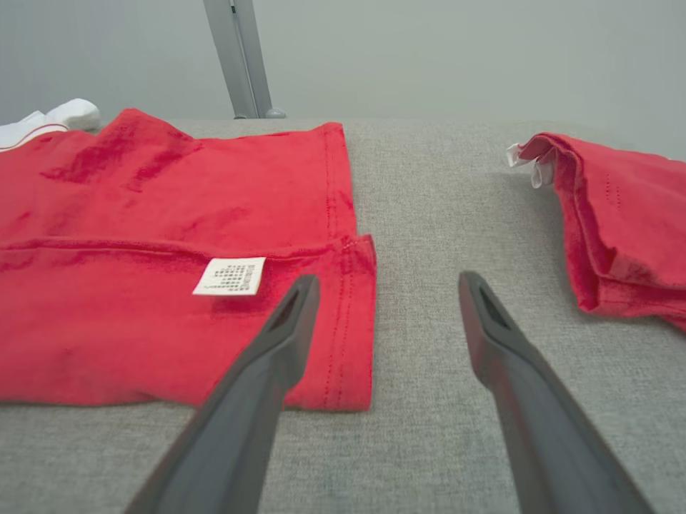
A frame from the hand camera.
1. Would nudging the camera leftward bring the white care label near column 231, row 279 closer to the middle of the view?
Yes.
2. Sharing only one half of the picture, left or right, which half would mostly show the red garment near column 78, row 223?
Left.
